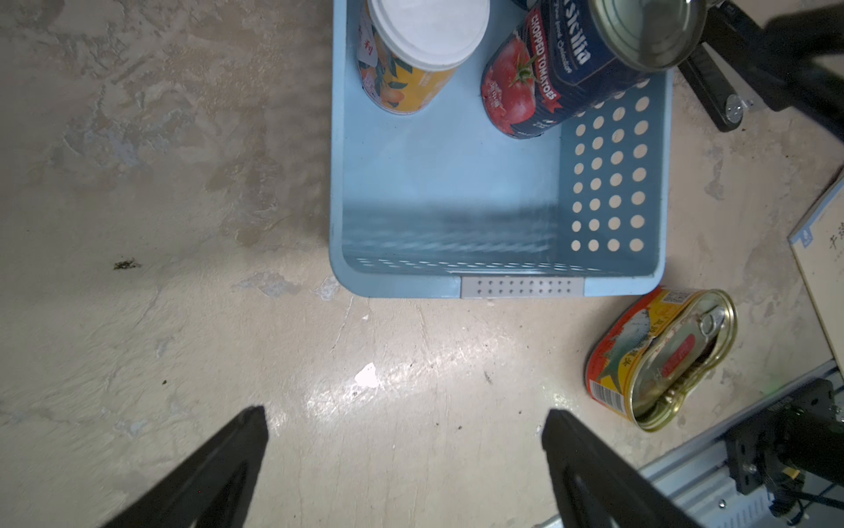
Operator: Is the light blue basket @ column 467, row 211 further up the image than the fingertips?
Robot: Yes.
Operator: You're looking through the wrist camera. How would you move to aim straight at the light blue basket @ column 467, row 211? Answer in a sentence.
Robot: The horizontal and vertical correction to target the light blue basket is 4.5cm right and 1.1cm up.
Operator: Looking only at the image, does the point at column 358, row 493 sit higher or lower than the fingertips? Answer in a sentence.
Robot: The point at column 358, row 493 is lower in the image.
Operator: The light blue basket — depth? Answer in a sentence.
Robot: The light blue basket appears at a camera distance of 23.9cm.
